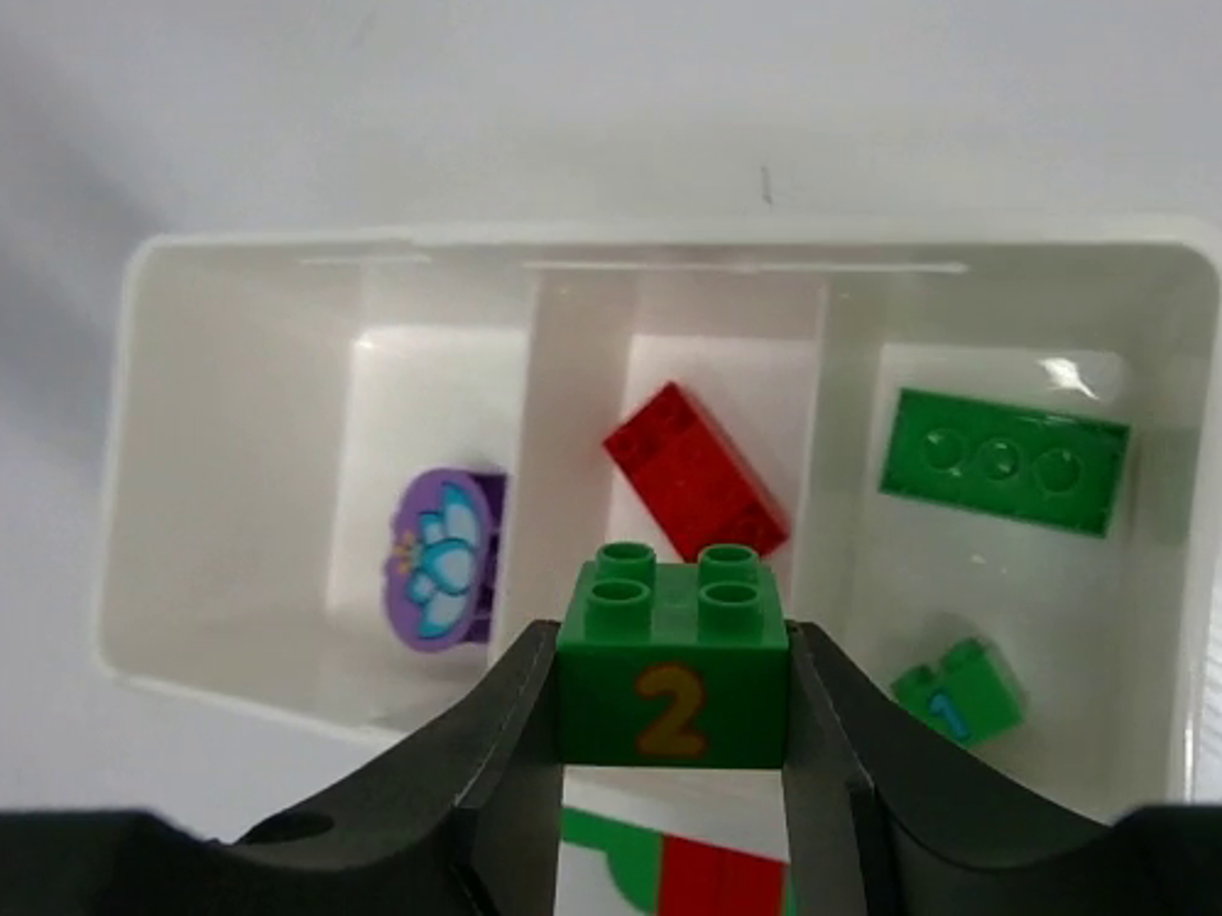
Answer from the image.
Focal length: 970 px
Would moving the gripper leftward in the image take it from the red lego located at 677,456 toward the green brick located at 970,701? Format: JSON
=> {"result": "no"}
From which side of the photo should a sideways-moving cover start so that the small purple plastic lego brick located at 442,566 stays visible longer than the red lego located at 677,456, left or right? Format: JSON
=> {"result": "right"}
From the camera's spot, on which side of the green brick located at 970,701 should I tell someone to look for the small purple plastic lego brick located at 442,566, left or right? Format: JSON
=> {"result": "left"}
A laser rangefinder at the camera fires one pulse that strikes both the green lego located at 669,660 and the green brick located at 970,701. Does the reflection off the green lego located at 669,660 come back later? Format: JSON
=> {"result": "no"}
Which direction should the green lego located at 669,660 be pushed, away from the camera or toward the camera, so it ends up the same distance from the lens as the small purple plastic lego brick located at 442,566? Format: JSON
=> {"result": "away from the camera"}
